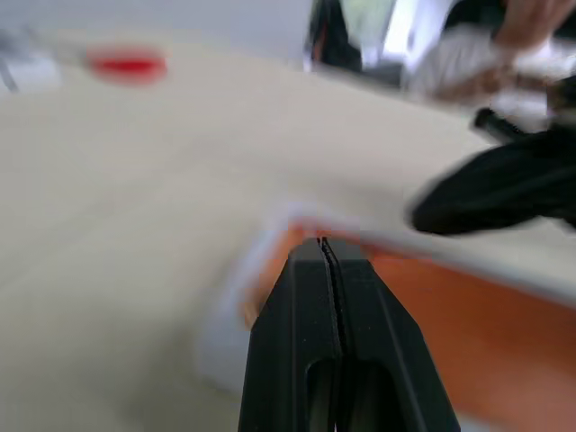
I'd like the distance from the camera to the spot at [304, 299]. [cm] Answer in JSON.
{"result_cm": 6.5}

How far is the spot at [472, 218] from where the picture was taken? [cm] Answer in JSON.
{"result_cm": 14.0}

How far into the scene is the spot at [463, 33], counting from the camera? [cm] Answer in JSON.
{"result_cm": 92.4}

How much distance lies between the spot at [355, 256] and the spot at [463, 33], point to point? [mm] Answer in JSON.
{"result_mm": 1077}

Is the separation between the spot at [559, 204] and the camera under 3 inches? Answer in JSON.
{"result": false}

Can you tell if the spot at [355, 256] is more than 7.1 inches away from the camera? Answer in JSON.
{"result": false}

